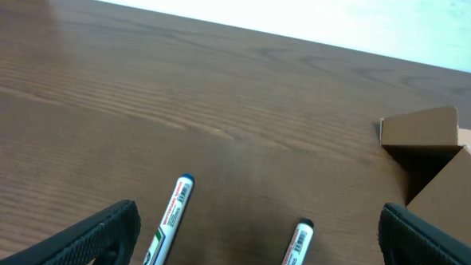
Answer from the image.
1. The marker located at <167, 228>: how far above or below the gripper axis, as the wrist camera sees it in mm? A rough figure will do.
101 millimeters down
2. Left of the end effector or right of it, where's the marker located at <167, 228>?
left
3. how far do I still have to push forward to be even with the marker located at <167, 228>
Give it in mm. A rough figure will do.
approx. 85 millimeters
